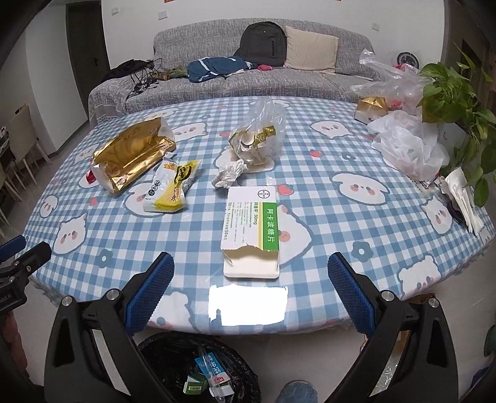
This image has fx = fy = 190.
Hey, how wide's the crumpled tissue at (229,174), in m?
0.025

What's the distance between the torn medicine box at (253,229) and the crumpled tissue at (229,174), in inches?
3.5

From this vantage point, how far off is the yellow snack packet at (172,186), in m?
0.278

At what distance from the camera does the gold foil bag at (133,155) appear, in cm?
30.9

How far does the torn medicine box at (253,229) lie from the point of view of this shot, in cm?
20.5

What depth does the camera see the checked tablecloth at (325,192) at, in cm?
27.1

